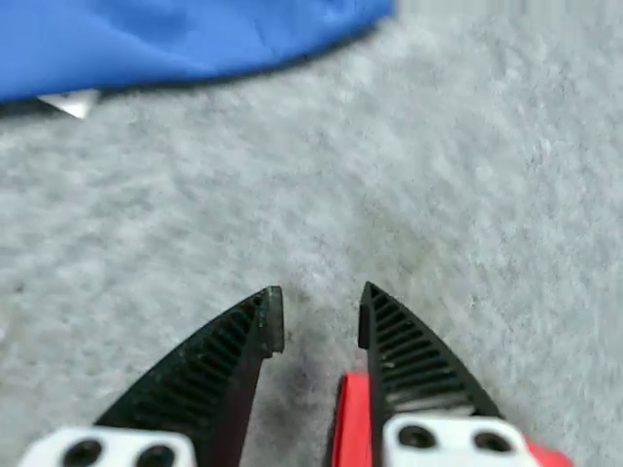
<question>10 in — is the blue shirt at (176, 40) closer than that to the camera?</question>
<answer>Yes</answer>
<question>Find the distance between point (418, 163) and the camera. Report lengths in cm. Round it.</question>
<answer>About 15 cm</answer>
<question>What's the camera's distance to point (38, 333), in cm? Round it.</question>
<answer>About 12 cm</answer>
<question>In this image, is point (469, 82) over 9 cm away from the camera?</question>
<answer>Yes</answer>
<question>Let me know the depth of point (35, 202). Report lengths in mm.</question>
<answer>About 116 mm</answer>
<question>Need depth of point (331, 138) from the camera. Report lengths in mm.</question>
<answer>About 141 mm</answer>
